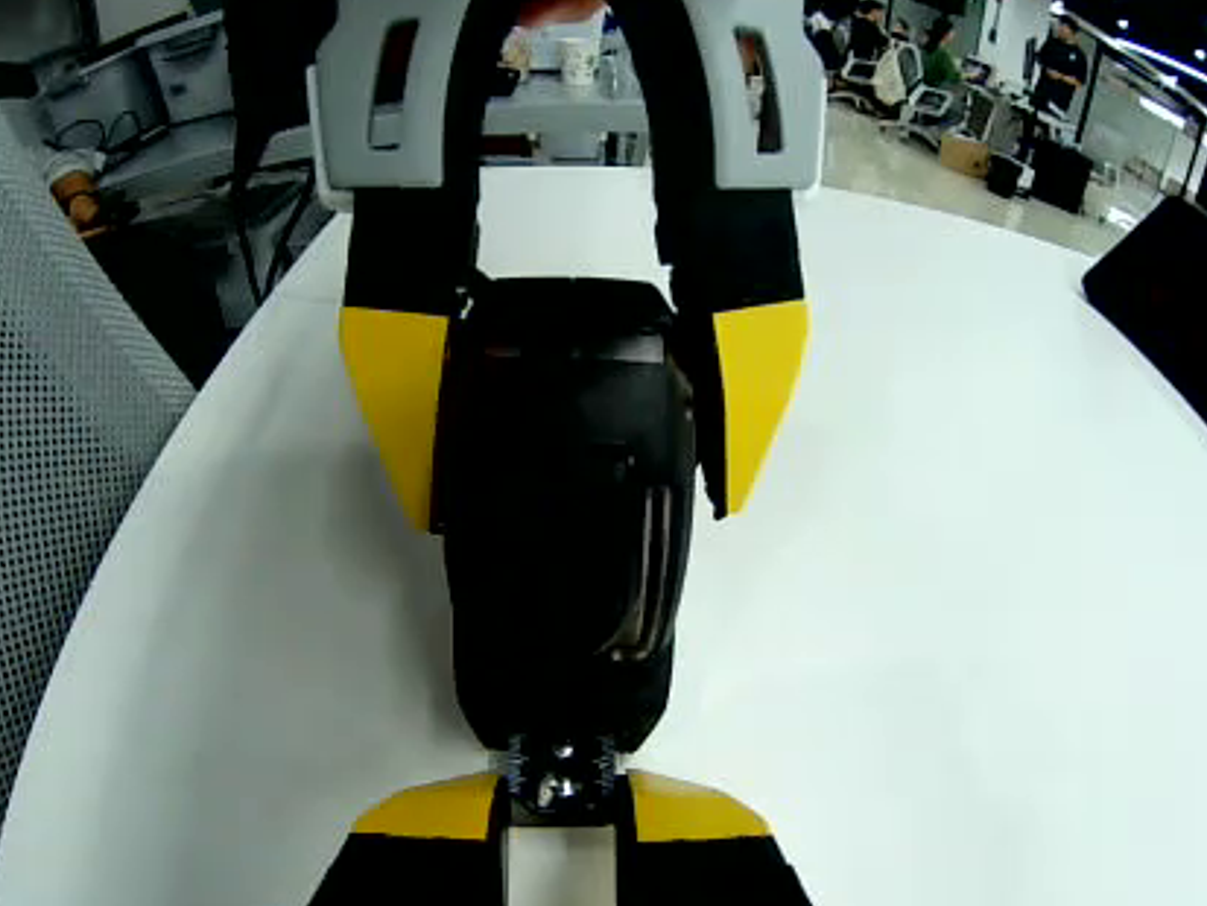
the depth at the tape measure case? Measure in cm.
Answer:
9.6 cm
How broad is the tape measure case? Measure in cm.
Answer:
4.2 cm
